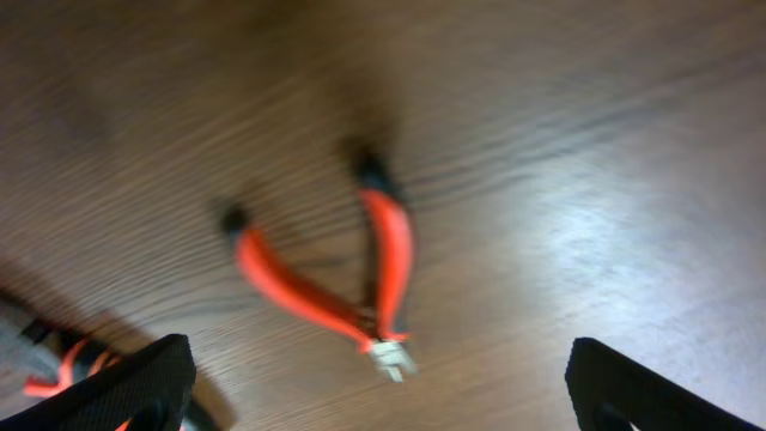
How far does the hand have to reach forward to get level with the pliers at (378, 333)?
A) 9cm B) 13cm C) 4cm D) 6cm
D
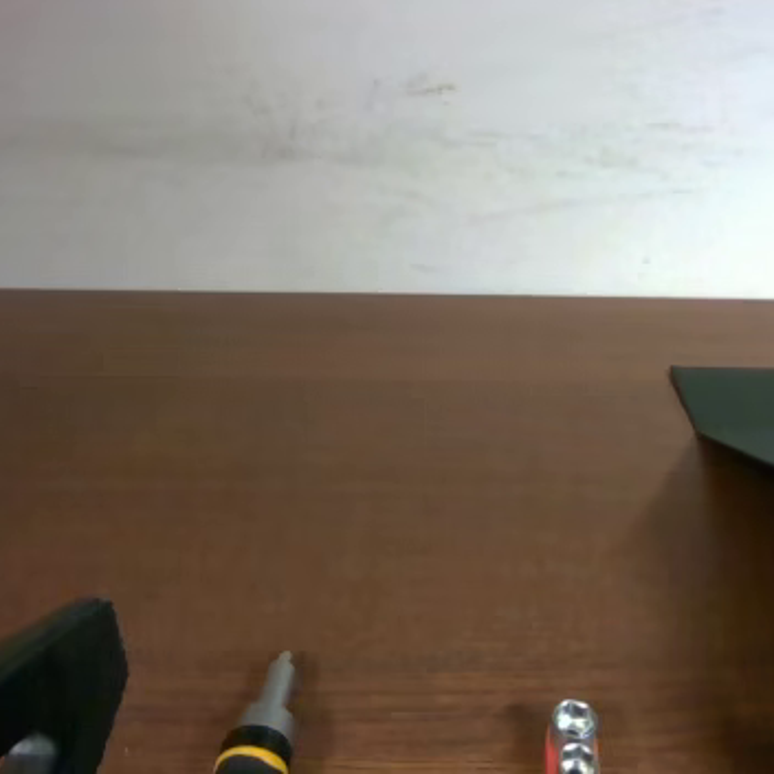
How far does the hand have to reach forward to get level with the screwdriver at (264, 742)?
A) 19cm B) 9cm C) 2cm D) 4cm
B
